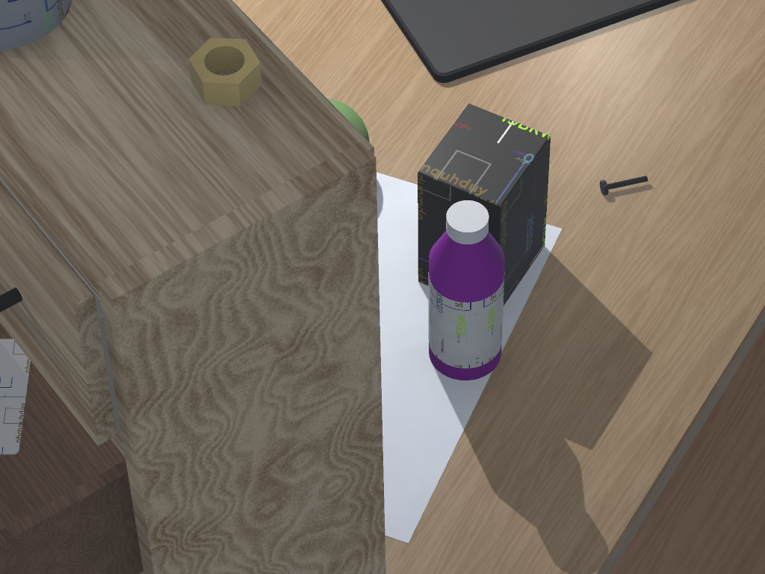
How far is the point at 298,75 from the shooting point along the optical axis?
1.338 metres

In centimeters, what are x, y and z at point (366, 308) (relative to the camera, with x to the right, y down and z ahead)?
(-0.9, 1.2, 138.7)

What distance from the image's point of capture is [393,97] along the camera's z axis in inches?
82.35

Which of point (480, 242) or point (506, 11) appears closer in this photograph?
point (480, 242)

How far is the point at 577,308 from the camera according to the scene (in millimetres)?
1951

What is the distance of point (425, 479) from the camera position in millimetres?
1853

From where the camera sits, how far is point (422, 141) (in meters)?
2.061

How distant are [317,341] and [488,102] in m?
0.739

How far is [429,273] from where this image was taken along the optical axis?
1844 millimetres

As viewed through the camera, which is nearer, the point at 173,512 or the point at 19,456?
the point at 173,512

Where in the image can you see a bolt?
[620,184]

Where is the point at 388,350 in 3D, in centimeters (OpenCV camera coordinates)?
(0.4, 4.7, 192.8)

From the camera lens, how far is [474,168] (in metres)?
1.871

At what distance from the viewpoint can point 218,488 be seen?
1416 millimetres

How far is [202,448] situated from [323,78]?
773mm

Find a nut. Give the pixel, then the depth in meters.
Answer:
[223, 59], 1.336 meters

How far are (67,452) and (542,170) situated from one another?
0.528 meters

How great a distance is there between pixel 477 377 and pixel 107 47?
62.7 centimetres

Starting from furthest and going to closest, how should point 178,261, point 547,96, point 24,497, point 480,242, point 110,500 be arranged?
point 547,96 > point 480,242 > point 24,497 > point 110,500 > point 178,261
